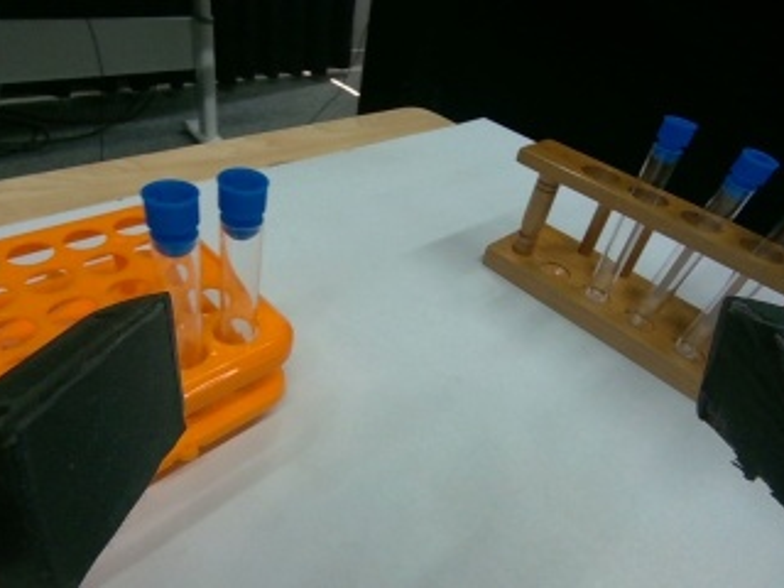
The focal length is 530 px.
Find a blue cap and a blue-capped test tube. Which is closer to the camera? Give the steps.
Blue cap: pixel (170, 194), depth ~ 15.5 cm
Blue-capped test tube: pixel (755, 165), depth ~ 24.0 cm
Comparison: 15.5 < 24.0
Closer: blue cap
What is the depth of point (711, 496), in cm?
24.5
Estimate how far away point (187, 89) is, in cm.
214.1
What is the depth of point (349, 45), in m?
2.516
